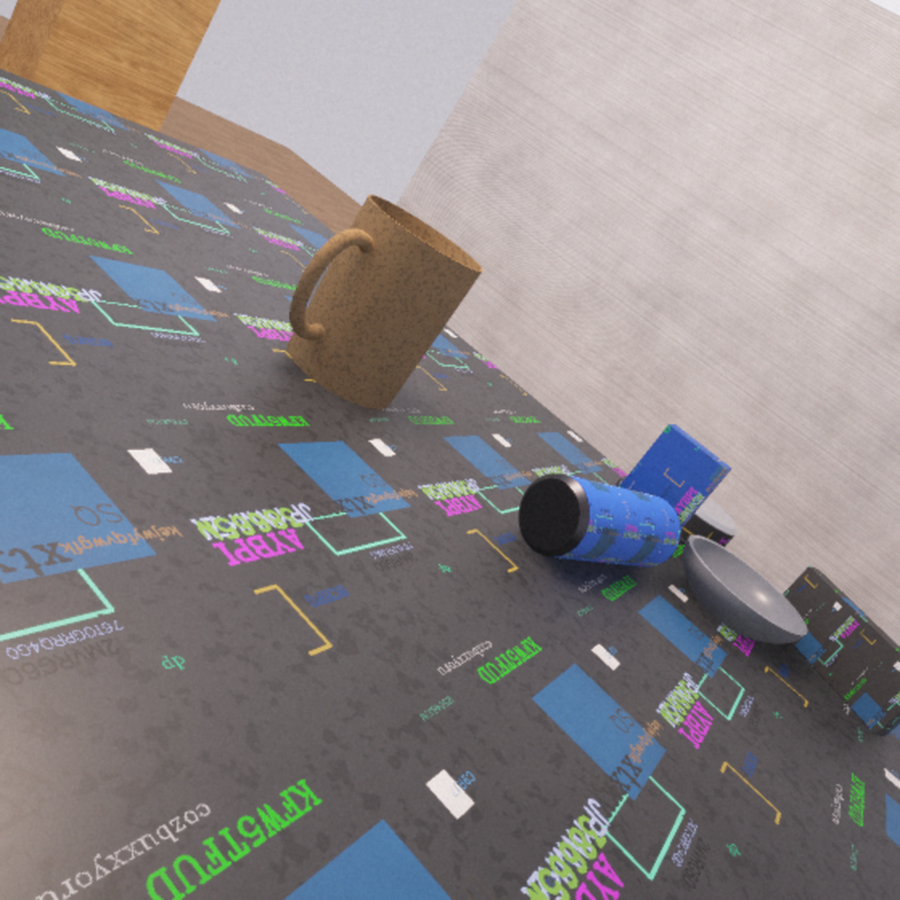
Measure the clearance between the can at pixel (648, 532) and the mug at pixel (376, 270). 12 cm.
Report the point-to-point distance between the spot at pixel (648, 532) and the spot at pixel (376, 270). 25 cm.
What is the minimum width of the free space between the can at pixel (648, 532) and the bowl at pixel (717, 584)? 3 cm.
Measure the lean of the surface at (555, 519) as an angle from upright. 0°.
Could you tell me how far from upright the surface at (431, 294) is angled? 1°.
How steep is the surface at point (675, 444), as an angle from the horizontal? 89°.
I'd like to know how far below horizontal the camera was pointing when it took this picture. 18°.
